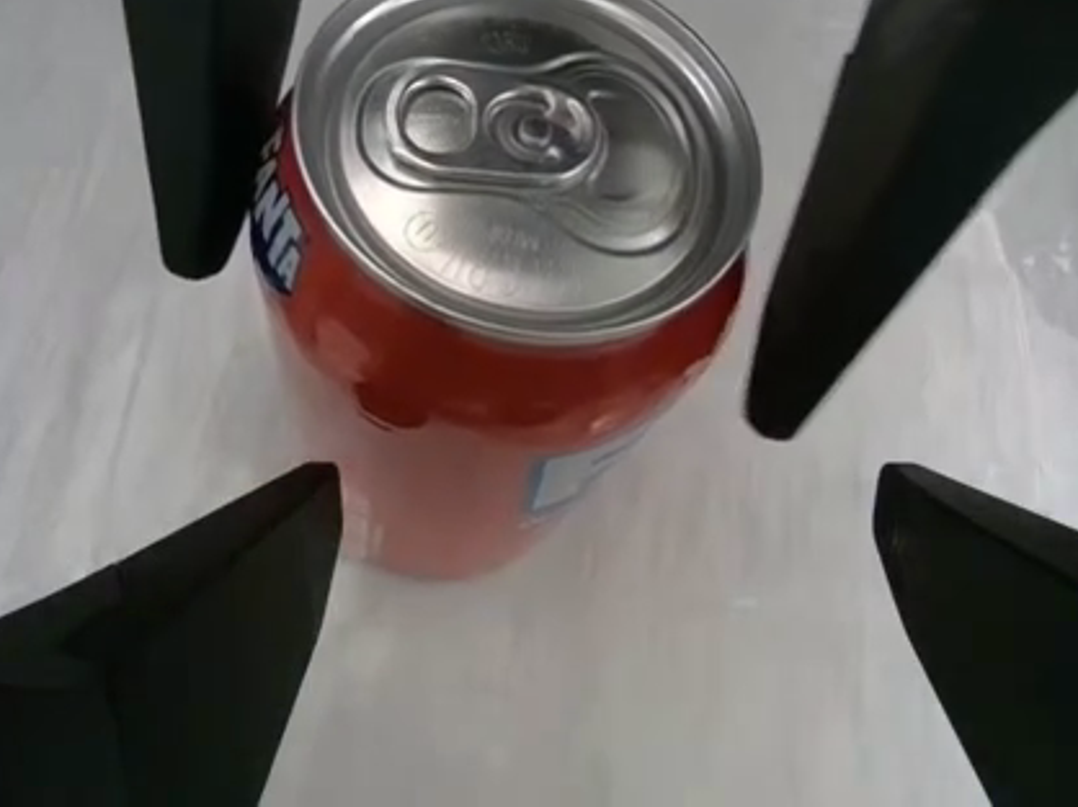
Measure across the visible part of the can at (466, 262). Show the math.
Real size ≈ 5.6 cm
Endpoints: (275, 314), (760, 184)
Size in pixels = √((760 - 275)² + (314 - 184)²) = 502 px
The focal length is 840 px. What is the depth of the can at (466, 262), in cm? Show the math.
Distance = focal length × real size / size in pixels = 840 × 5.6 / 502 = 9.4 cm
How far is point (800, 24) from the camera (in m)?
0.29
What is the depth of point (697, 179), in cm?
9.3
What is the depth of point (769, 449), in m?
0.22
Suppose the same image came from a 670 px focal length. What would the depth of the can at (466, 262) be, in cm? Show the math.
Distance = focal length × real size / size in pixels = 670 × 5.6 / 502 = 7.5 cm
